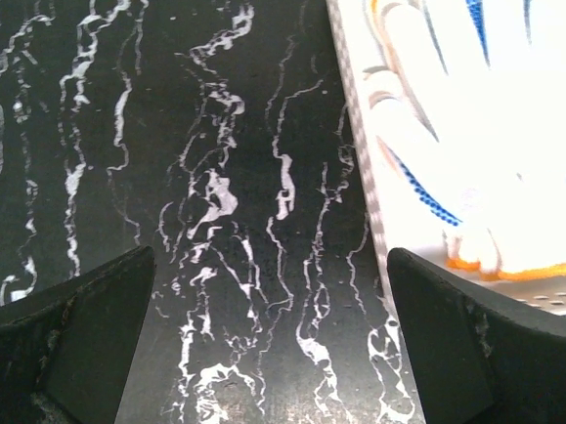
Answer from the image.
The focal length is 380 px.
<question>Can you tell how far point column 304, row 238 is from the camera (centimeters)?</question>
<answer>30.3 centimeters</answer>
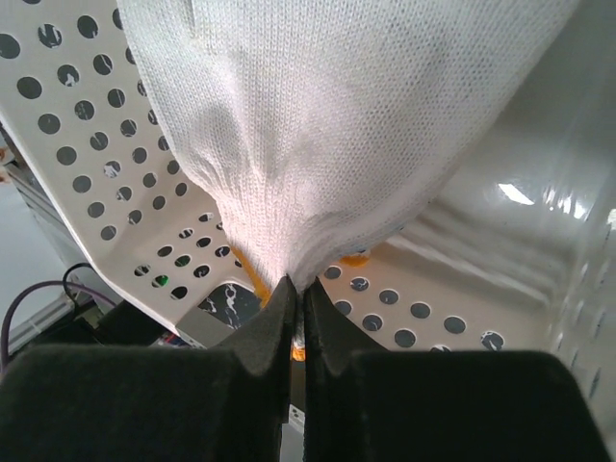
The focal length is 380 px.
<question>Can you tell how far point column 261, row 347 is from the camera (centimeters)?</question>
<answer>7.6 centimeters</answer>
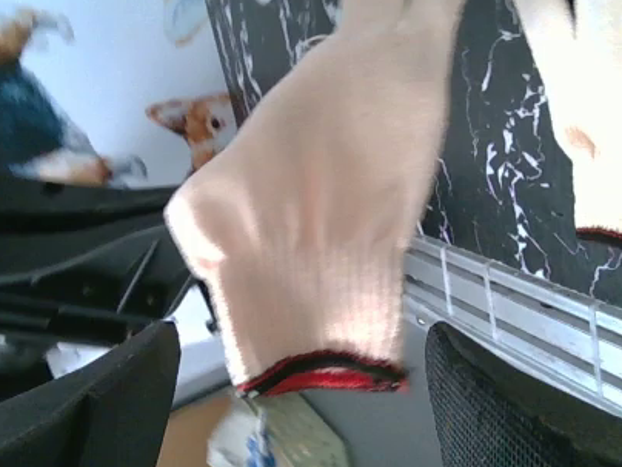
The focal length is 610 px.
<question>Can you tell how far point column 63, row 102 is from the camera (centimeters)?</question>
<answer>76.1 centimeters</answer>
